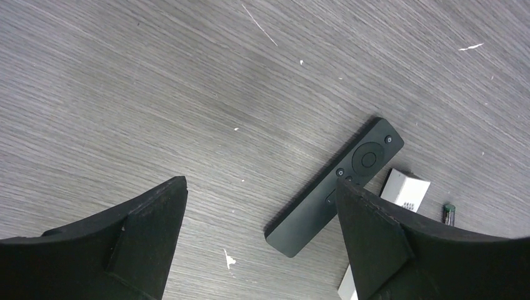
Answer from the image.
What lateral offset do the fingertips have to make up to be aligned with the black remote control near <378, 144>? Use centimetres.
right: 10.2
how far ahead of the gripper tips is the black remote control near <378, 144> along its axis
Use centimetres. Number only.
7.2
